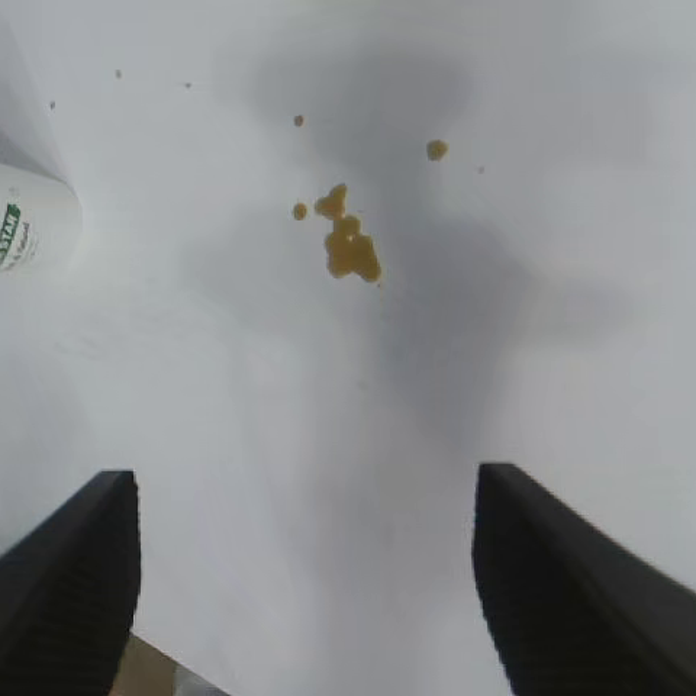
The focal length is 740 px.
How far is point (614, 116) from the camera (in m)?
0.29
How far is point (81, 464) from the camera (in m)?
0.44
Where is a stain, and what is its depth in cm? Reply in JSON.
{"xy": [350, 250], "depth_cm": 35.2}
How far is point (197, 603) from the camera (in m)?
0.39
